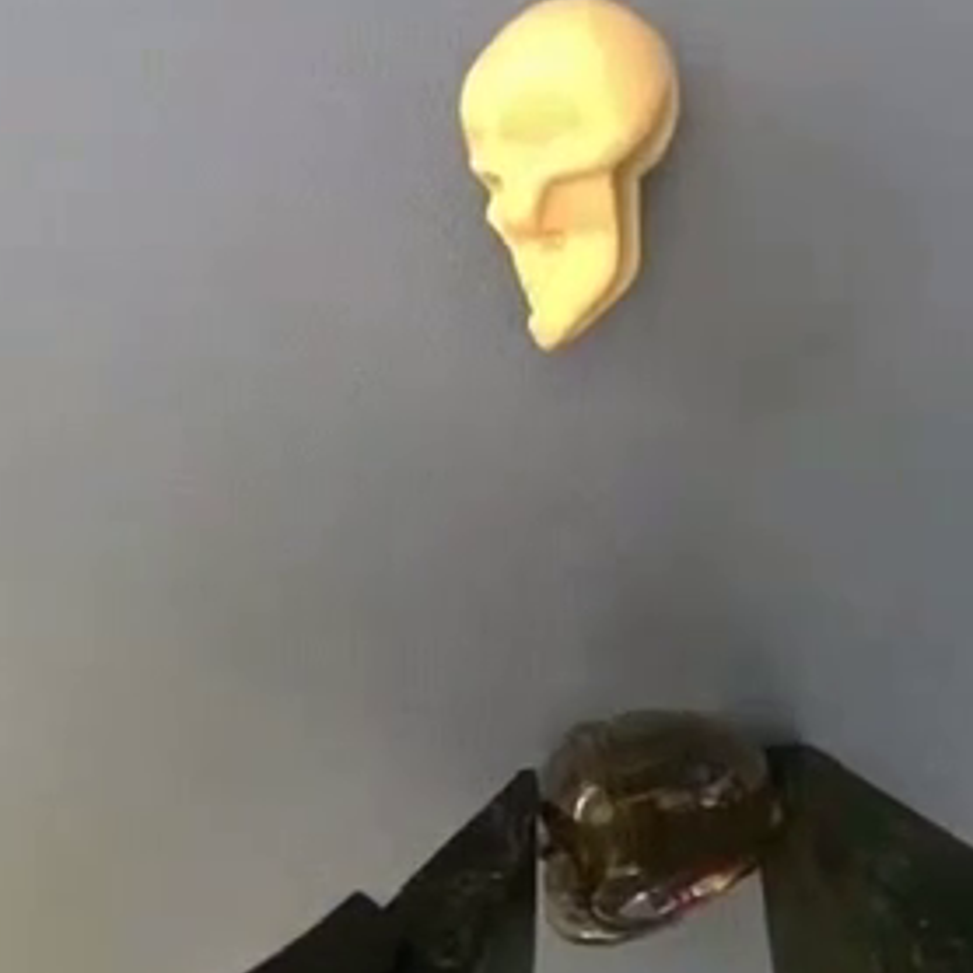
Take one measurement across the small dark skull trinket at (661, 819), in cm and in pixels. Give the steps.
Actual span: about 1.8 cm
Endpoints: (661, 712), (661, 925)
Span in the image = 925 - 712 = 213 px
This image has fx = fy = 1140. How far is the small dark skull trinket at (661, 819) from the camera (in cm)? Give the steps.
Depth = focal length * actual span / span in the image = 1140 * 1.8 / 213 = 9.6 cm
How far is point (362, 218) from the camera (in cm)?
9.4
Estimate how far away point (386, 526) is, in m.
0.102
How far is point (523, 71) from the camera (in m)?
0.077
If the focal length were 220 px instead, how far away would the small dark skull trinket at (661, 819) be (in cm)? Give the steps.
Depth = focal length * actual span / span in the image = 220 * 1.8 / 213 = 1.9 cm
